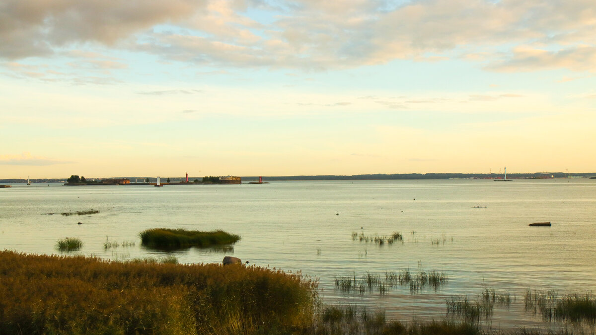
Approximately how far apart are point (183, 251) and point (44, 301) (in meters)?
26.3

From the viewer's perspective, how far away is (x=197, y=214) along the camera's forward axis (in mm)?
78750

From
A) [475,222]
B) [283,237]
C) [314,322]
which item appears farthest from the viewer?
[475,222]

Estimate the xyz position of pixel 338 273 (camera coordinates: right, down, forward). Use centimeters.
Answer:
(213, 556, 2688)

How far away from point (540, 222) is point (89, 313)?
59.6 meters

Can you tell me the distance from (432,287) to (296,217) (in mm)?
48270

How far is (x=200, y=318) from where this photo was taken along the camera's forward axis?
507 inches

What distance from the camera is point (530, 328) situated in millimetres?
15766

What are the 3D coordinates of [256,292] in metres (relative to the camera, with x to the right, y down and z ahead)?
(-1.14, 3.41, 14.00)

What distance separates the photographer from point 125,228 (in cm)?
5566

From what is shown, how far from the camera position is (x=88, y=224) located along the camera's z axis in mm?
59750

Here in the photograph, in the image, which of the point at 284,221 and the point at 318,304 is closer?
the point at 318,304

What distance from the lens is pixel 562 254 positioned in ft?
113

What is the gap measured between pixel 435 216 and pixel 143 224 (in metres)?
38.8

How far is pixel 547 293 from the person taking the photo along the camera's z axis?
21156 millimetres

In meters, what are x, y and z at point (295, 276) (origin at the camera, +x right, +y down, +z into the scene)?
(-0.07, 3.29, 15.48)

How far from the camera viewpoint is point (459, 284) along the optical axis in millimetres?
23703

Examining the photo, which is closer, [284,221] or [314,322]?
[314,322]

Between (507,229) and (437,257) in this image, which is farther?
(507,229)

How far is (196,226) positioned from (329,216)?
20970mm

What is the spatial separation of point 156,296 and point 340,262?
2028 cm

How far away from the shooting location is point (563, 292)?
72.1ft

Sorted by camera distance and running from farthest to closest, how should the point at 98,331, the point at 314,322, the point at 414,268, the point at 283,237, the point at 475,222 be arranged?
the point at 475,222 > the point at 283,237 > the point at 414,268 > the point at 314,322 > the point at 98,331
